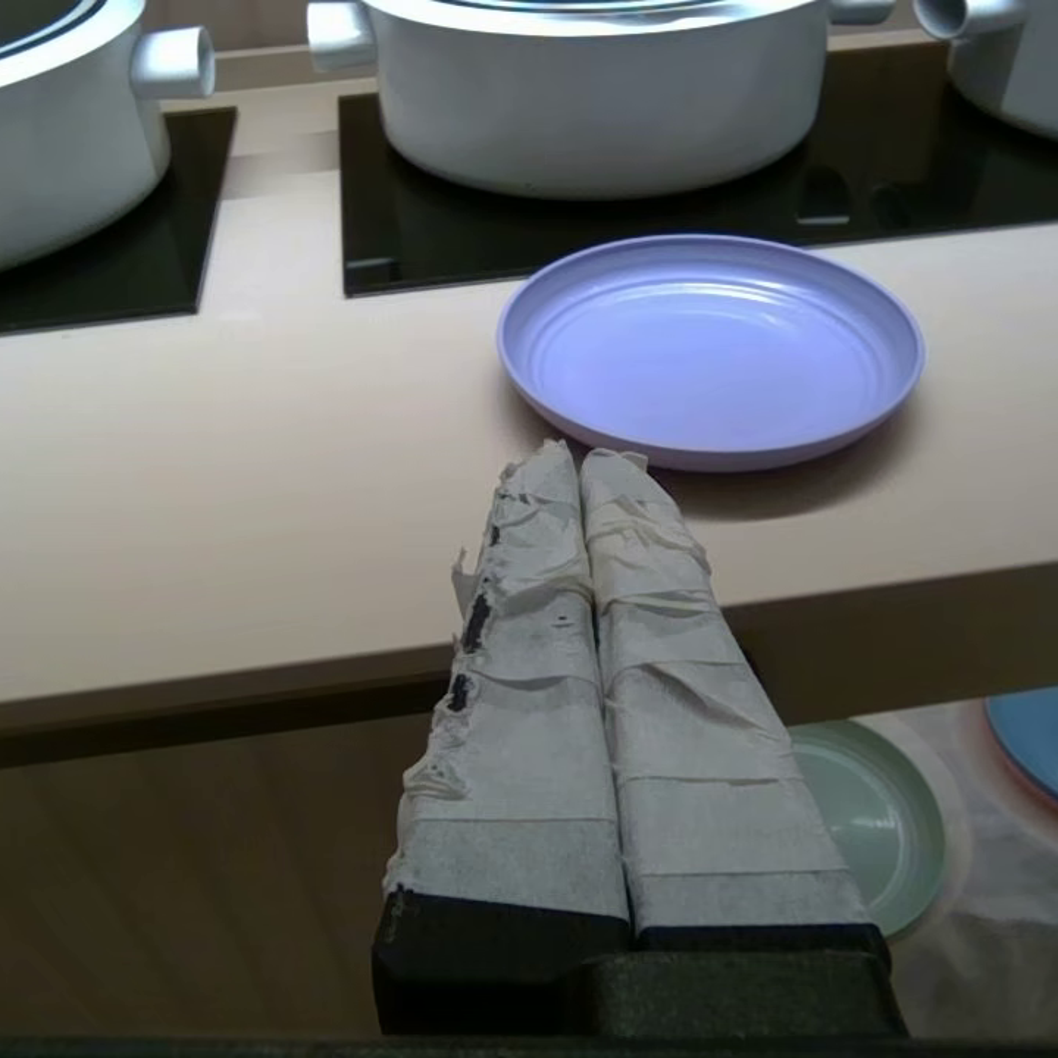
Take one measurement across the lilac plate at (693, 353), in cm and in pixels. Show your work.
True size ≈ 19.4 cm
Edges: (501, 353), (923, 353)
Size in pixels = 923 − 501 = 422 px
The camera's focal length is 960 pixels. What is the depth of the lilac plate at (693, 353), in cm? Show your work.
Distance from the camera = focal length × true size / size in pixels = 960 × 19.4 / 422 = 44.1 cm
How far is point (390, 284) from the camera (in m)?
0.547
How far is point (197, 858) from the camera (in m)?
0.421
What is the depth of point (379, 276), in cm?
55.7
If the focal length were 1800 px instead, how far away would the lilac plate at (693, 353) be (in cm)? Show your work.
Distance from the camera = focal length × true size / size in pixels = 1800 × 19.4 / 422 = 82.7 cm
